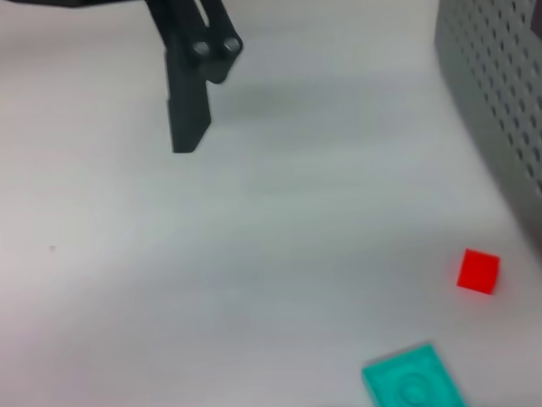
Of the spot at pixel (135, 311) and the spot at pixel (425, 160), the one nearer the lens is the spot at pixel (135, 311).
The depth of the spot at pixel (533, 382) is 22.8 centimeters.
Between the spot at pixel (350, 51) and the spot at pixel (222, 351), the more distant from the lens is the spot at pixel (350, 51).
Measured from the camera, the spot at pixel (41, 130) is 35.2 centimeters away.
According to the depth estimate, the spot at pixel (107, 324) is 26.2 centimeters from the camera.
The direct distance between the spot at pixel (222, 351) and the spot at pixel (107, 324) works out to 5.8 centimeters.
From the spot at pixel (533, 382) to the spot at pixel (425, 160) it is 12.8 centimeters.
